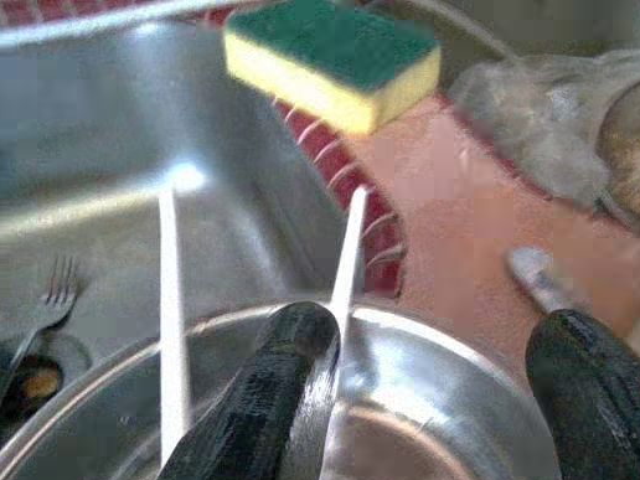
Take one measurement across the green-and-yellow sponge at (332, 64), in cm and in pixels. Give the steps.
Real span ≈ 10.7 cm
Endpoints: (225, 32), (428, 93)
Apparent span = √((428 - 225)² + (93 - 32)²) = 212 px
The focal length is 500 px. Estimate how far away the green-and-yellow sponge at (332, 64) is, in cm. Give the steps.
Distance from the camera = focal length · real span / apparent span = 500 · 10.7 / 212 = 25.2 cm
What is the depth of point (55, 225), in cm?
38.9
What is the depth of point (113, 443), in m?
0.139
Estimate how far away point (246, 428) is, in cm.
6.5
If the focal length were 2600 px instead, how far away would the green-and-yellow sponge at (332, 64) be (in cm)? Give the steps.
Distance from the camera = focal length · real span / apparent span = 2600 · 10.7 / 212 = 131.2 cm
